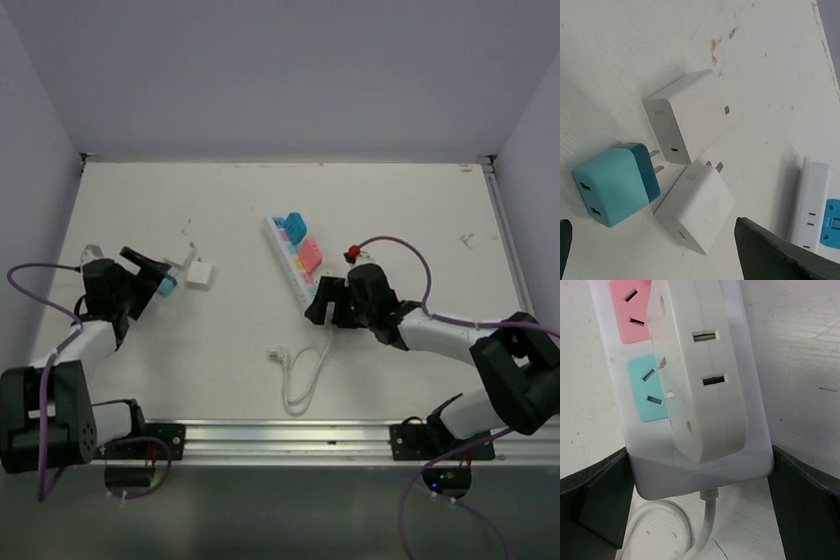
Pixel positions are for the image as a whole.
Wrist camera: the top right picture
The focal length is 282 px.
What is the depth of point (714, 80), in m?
0.220
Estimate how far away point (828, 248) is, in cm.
58.7
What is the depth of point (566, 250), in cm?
14.1
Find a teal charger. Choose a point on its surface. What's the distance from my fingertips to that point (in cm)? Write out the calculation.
Where the fingertips would meet: at (653, 222), depth ~ 14.8 cm
Teal charger: at (615, 184), depth ~ 17.0 cm
Forward = object depth - fingertip depth = 17.0 - 14.8 = 2.2 cm
Right of the fingertips ~ -2.4 cm
Down from the fingertips ~ -1.9 cm
Distance = sqrt(forward**2 + right**2 + down**2) = sqrt(2.2**2 + (-2.4)**2 + (-1.9)**2) = 3.8 cm
